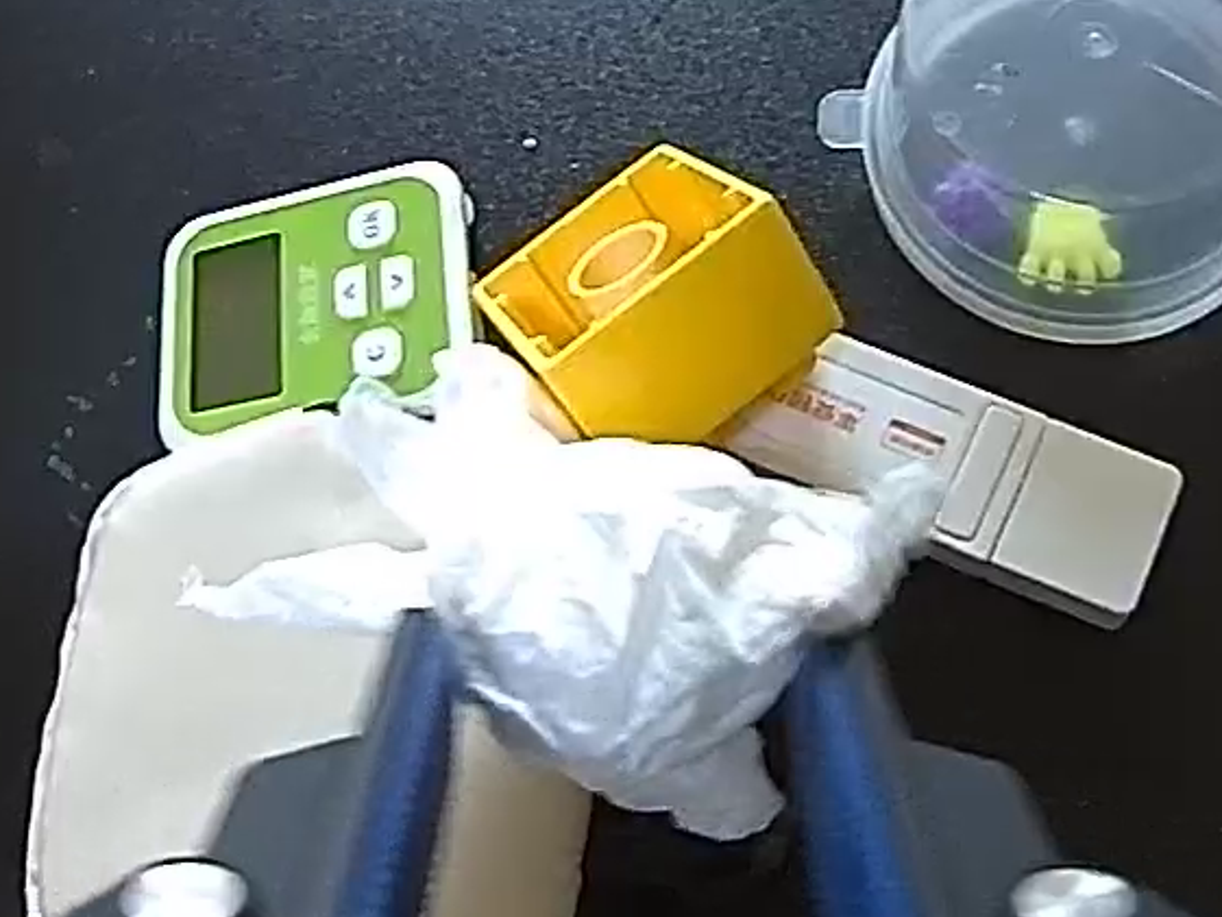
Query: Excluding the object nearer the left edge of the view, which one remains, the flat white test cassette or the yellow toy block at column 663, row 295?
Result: the flat white test cassette
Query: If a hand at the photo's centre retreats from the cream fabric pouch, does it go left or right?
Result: right
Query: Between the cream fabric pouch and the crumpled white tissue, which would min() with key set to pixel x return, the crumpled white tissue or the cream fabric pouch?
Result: the cream fabric pouch
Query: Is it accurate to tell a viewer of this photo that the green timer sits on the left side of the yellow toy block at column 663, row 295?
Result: yes
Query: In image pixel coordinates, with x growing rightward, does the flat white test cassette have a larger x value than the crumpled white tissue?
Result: yes
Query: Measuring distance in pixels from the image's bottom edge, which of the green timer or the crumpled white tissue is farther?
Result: the green timer
